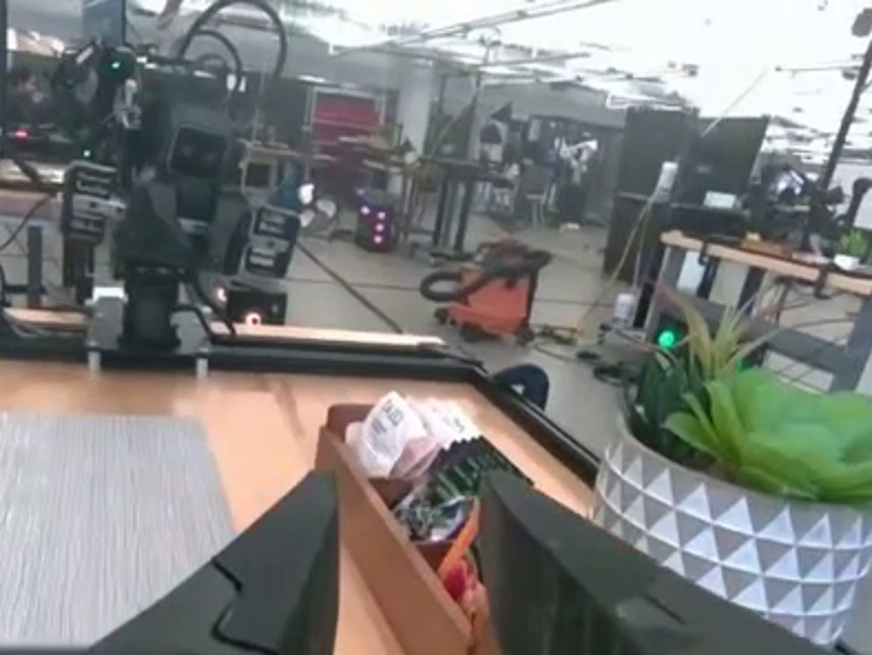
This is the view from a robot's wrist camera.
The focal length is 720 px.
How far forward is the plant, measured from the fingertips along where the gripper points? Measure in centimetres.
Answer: about 20.9 centimeters
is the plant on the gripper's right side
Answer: yep
